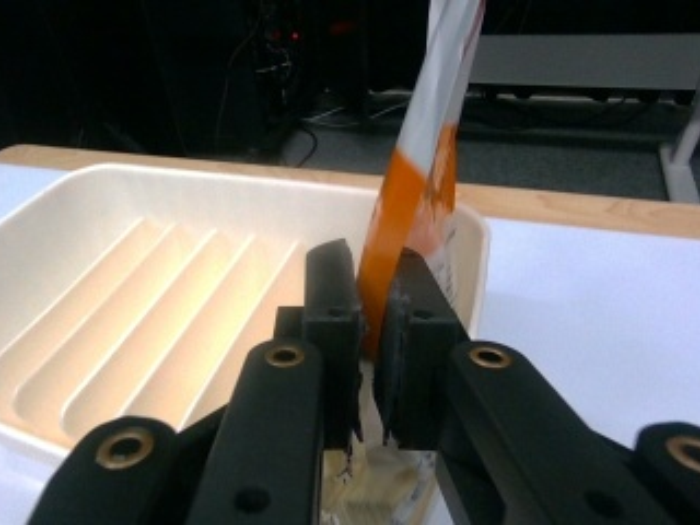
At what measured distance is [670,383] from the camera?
0.246 meters

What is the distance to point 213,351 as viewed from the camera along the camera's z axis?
22.4cm

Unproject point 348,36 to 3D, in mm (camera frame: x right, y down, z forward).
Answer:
(-8, -898, 1884)

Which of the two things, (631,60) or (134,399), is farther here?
(631,60)

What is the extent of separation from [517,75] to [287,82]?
857mm

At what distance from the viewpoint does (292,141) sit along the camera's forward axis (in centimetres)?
187.4

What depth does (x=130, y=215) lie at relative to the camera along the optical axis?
0.928ft

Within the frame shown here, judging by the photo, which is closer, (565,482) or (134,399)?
(565,482)

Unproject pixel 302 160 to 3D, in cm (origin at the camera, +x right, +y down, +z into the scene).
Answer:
(-17.6, -37.4, 174.1)

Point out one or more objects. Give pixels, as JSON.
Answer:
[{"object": "packet", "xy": [416, 187]}]

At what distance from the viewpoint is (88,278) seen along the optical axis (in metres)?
0.240

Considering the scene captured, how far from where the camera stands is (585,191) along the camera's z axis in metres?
1.482

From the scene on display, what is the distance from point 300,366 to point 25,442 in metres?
0.176

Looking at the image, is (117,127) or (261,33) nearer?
(117,127)

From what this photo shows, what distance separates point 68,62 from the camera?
1.269 metres

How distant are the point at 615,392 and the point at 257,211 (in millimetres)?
203

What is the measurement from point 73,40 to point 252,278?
1.402m

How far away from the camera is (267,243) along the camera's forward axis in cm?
26.3
